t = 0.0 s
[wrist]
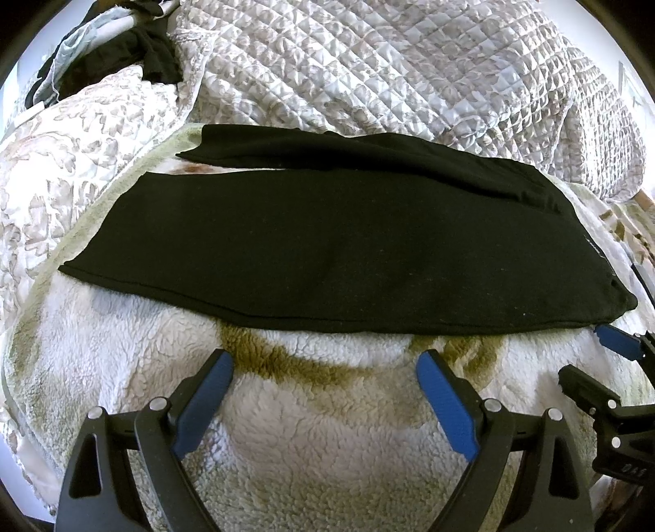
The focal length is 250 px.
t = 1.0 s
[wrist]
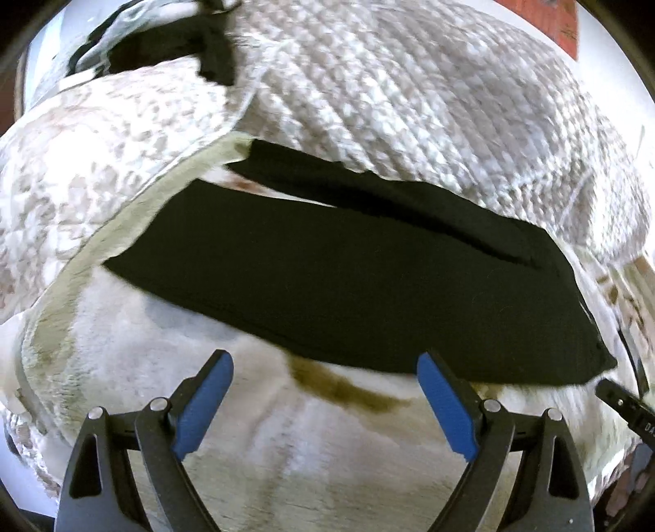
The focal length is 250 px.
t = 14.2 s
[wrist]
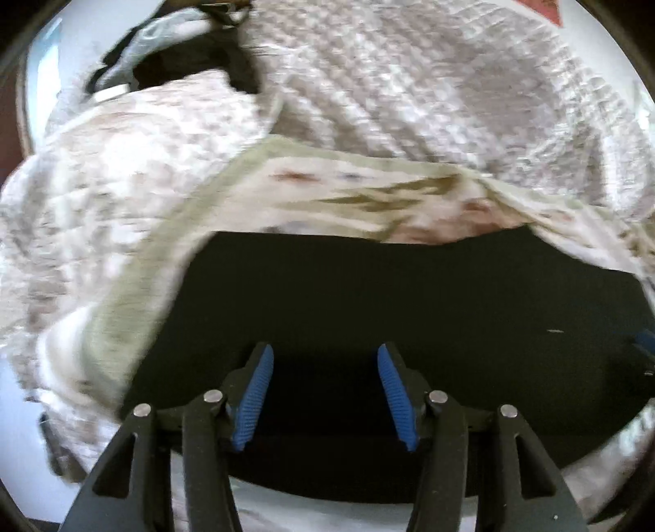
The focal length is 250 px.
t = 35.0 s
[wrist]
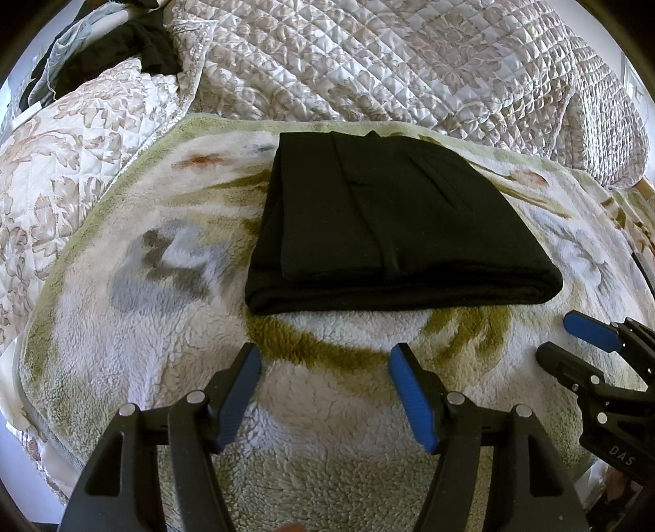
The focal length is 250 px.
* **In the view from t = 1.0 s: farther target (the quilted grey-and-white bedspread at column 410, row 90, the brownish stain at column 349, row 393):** quilted grey-and-white bedspread
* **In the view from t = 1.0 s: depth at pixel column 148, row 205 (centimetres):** 20
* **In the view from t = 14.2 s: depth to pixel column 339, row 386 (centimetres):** 12
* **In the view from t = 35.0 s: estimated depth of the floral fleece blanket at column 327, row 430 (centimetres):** 9
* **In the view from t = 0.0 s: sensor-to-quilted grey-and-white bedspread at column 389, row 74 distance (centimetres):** 32
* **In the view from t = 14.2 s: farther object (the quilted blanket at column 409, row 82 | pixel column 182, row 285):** quilted blanket at column 409, row 82
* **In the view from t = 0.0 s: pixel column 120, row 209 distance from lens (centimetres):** 17
